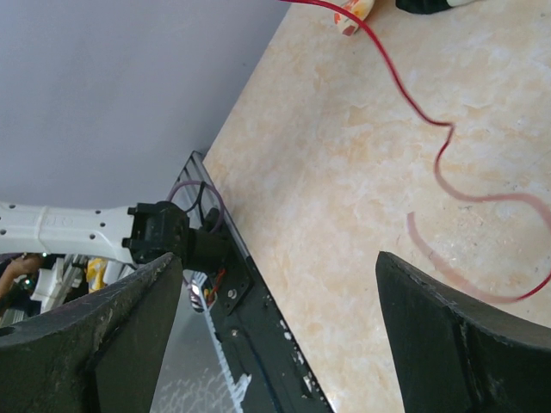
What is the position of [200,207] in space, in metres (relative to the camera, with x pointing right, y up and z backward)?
(-0.140, -0.003, -0.701)

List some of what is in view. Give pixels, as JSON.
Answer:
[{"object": "red cable", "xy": [450, 126]}]

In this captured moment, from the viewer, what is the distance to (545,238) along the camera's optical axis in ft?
0.860

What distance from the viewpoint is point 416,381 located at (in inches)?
4.13

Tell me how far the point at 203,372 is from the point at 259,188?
284mm

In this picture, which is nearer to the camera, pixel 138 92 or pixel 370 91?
pixel 370 91

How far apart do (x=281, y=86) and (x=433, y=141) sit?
324mm

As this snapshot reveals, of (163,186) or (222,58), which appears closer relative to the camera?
(222,58)

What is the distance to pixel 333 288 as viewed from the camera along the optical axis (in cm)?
40.4

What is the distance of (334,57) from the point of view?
52.5cm

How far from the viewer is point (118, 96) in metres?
0.703

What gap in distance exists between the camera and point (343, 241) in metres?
0.413

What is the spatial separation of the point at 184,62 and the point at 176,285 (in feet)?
2.166

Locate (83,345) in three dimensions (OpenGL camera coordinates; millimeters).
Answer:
(-40, -29, -78)

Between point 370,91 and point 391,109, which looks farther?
point 370,91

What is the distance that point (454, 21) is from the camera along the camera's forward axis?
38.0cm

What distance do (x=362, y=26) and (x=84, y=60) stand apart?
1.558 feet

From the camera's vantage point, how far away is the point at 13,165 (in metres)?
0.697
